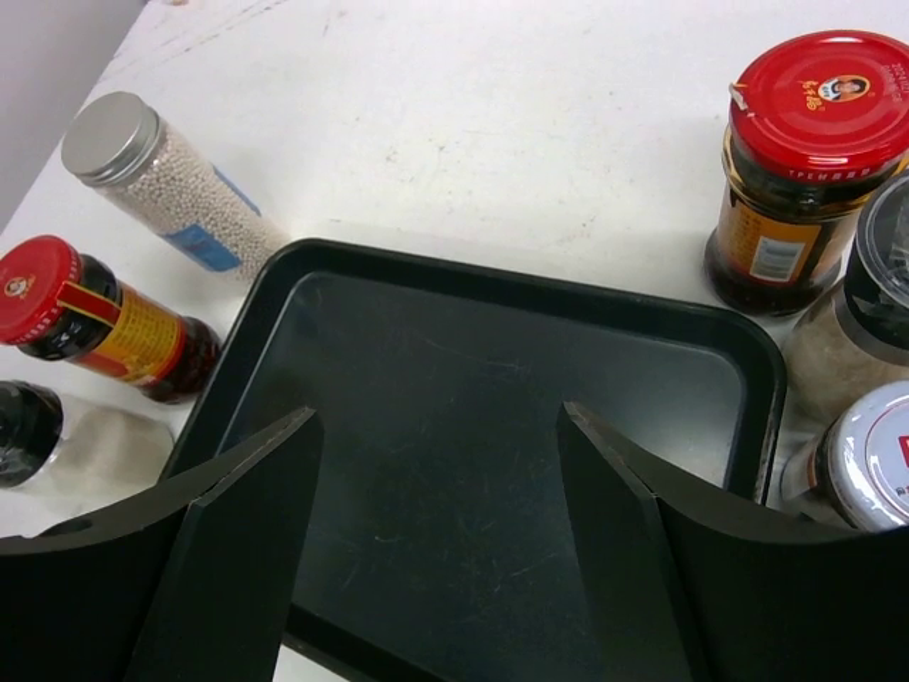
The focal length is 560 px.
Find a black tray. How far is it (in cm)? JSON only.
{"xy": [436, 368], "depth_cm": 36.0}
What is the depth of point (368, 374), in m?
0.373
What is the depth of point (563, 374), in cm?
33.3
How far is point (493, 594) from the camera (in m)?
0.298
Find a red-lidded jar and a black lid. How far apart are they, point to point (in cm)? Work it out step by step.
Red-lidded jar: pixel (818, 110), depth ≈ 20.1 cm
Black lid: pixel (30, 408), depth ≈ 30.8 cm
Offset in the image plane ≈ 38.9 cm
Depth offset = 30.8 - 20.1 = 10.7 cm
Straight-line distance = √(offset in the image plane² + depth offset²) = √(38.9² + 10.7²) = 40.3 cm
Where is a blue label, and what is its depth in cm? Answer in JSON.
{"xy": [191, 240], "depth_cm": 36.1}
